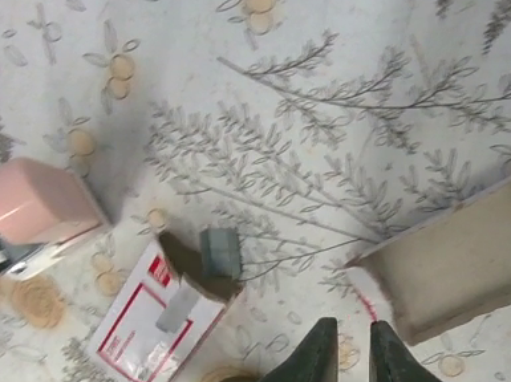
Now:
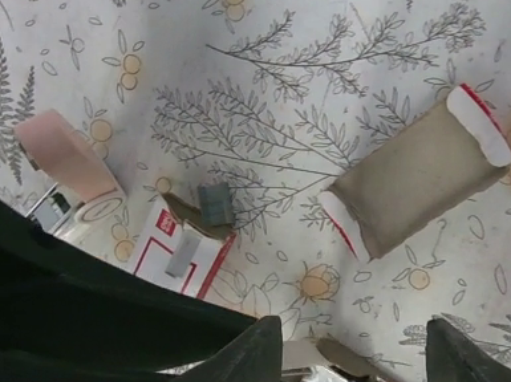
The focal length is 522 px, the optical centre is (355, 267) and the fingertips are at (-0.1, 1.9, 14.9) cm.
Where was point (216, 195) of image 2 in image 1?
[221, 241]
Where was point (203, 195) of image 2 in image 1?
[205, 240]
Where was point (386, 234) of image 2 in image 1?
[422, 316]
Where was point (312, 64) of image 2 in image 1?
[353, 104]
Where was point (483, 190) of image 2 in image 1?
out of view
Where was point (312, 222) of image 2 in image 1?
[334, 287]
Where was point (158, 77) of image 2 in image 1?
[155, 89]
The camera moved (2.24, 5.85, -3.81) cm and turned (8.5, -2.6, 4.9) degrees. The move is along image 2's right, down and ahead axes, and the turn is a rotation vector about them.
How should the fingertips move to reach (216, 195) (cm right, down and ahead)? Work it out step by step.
In image 1: (221, 241)
Lens distortion: small
Corrected for the turn = (221, 241) rotated by (-8.5, 2.6, -4.9) degrees = (247, 329)
Disparity in y = 329 - 195 = 134 px
Pixels from centre = 329 - 267 = 62 px
Depth = (focal length * move down - pixels from centre * move ahead) / disparity = (522 * 5.85 - 62 * (-3.81)) / 134 = (3053.7 - (-236.22)) / 134 = 3289.92 / 134 = 24.6 cm
Right of the camera = (x - centre x) * depth / focal length = (216 - 355) * 24.6 / 522 = -6.6 cm
Down from the camera = (y - centre y) * depth / focal length = (195 - 267) * 24.6 / 522 = -3.4 cm
Offset = (right, down, depth) - fingertips = (-6.6, -3.4, 24.6) - (-0.1, 1.9, 14.9) = (-6.5, -5.3, 9.7) cm
Would closing now pinch that exact spot? no
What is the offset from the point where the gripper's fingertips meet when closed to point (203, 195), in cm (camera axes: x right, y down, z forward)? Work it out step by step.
In image 1: (205, 240)
Lens distortion: small
Corrected for the turn = (205, 240) rotated by (-8.5, 2.6, -4.9) degrees = (231, 329)
Disparity in y = 329 - 195 = 134 px
Pixels from centre = 329 - 267 = 62 px
Depth = (focal length * move down - pixels from centre * move ahead) / disparity = (522 * 5.85 - 62 * (-3.81)) / 134 = (3053.7 - (-236.22)) / 134 = 3289.92 / 134 = 24.6 cm
Right of the camera = (x - centre x) * depth / focal length = (203 - 355) * 24.6 / 522 = -7.2 cm
Down from the camera = (y - centre y) * depth / focal length = (195 - 267) * 24.6 / 522 = -3.4 cm
Offset = (right, down, depth) - fingertips = (-7.2, -3.4, 24.6) - (-0.1, 1.9, 14.9) = (-7.1, -5.3, 9.7) cm
Would closing now pinch that exact spot? no
